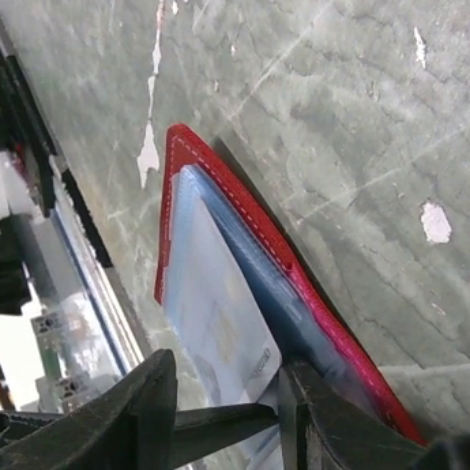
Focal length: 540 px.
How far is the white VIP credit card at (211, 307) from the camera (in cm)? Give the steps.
Real size ≈ 6.5 cm
Opposite edges: (170, 226), (257, 399)
Apparent size = sqrt((257 - 170)^2 + (399 - 226)^2) = 194 px
Depth = focal length * real size / apparent size = 540 * 6.5 / 194 = 18.1 cm
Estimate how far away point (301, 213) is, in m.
0.14
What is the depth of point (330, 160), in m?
0.12
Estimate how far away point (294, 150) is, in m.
0.13
